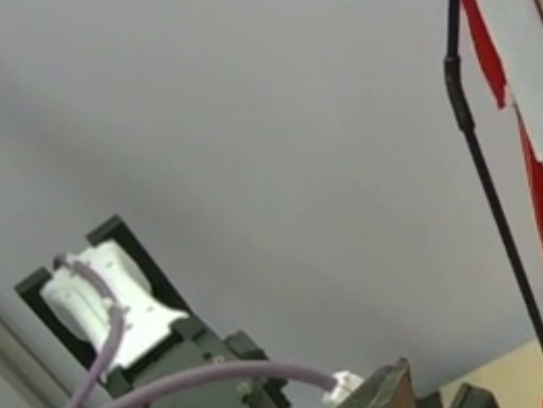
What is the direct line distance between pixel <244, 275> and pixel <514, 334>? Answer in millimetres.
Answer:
302
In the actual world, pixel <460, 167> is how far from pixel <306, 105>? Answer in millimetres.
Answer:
165
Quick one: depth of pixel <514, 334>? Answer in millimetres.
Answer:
989
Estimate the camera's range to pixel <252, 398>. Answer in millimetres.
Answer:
450
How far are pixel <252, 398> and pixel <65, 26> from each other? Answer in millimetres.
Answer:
495
